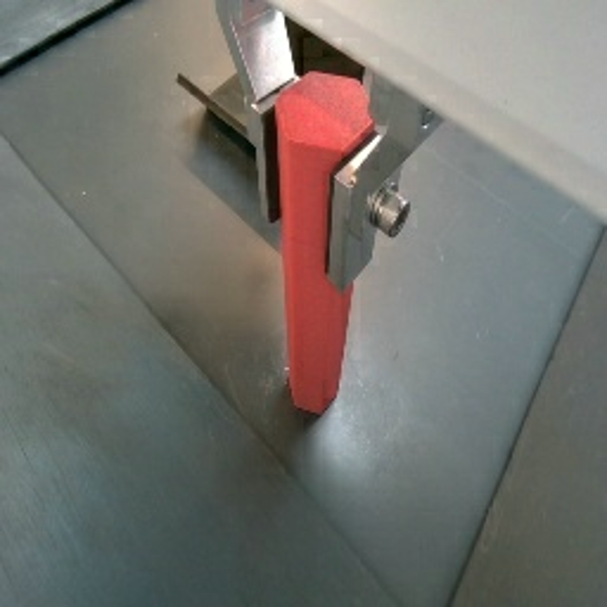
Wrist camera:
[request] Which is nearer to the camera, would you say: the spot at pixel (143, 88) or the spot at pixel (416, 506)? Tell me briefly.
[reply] Closer: the spot at pixel (416, 506)
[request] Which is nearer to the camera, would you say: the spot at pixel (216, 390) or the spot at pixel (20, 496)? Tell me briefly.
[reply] Closer: the spot at pixel (20, 496)
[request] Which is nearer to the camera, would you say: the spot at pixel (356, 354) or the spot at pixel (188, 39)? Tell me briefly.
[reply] Closer: the spot at pixel (356, 354)
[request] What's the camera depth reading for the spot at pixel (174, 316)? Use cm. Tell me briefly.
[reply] About 25.9 centimetres from the camera.
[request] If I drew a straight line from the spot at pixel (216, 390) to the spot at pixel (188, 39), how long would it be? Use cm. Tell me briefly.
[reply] I'd say 30.9 centimetres.
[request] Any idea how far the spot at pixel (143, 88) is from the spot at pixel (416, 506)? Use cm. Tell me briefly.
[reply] I get 36.0 centimetres.
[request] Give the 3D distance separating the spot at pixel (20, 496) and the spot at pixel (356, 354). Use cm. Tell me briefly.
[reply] Around 18.6 centimetres.
